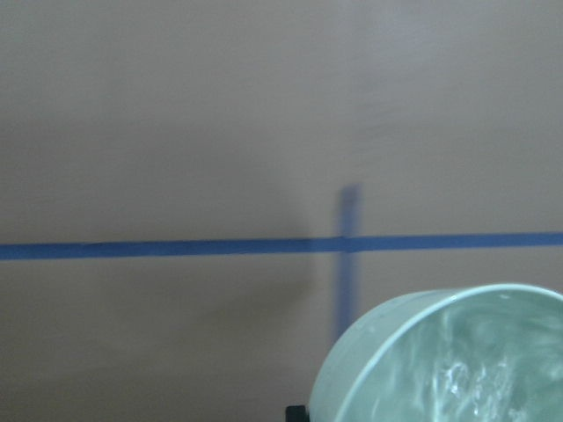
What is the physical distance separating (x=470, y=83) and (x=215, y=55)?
0.179m

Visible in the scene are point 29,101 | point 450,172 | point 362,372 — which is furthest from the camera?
point 450,172

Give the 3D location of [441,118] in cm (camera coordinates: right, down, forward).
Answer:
(11.1, -6.7, 28.6)

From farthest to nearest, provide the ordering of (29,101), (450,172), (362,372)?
(450,172)
(29,101)
(362,372)

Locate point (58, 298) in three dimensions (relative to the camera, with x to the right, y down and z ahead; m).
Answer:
(-0.136, 0.052, 0.249)

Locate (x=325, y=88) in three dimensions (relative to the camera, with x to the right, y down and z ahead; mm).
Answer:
(30, -84, 276)

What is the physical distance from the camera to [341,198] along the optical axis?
10.83 inches

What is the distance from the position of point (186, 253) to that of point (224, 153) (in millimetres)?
69

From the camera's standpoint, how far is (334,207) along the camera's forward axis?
0.274 m

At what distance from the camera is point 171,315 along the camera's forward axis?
25.7 cm

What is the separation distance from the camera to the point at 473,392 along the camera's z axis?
0.190 m

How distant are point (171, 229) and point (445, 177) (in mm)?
189

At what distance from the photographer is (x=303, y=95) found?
0.274 meters

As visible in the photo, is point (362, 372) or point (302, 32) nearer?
point (362, 372)

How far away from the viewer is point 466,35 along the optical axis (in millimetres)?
292

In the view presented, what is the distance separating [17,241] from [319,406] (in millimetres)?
205

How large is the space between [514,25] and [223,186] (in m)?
0.243

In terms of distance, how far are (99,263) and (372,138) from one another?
19.5 centimetres

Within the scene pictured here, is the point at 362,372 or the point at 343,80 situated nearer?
the point at 362,372

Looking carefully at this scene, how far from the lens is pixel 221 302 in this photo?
0.859ft

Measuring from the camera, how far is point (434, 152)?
0.935 ft

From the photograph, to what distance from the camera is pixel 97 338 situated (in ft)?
0.822

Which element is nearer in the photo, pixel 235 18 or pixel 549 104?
pixel 235 18
